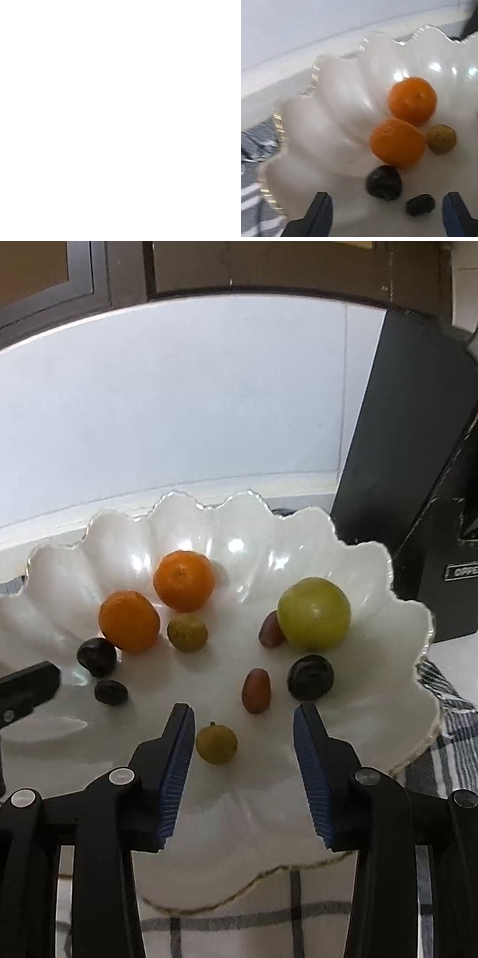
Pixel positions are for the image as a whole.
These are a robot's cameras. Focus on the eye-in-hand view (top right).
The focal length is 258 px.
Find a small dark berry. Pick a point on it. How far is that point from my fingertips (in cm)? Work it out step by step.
Where the fingertips would meet: pixel (386, 198), depth ≈ 13.1 cm
Small dark berry: pixel (420, 205), depth ≈ 18.2 cm
Ahead = object depth − fingertip depth = 18.2 − 13.1 = 5.1 cm
Right of the fingertips ≈ 2.5 cm
Down from the fingertips ≈ 1.9 cm
Total distance = √(ahead² + right² + down²) = √(5.1² + 2.5² + 1.9²) = 6.0 cm
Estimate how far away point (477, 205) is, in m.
0.196
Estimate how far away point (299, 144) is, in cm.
18.8
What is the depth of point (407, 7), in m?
0.302
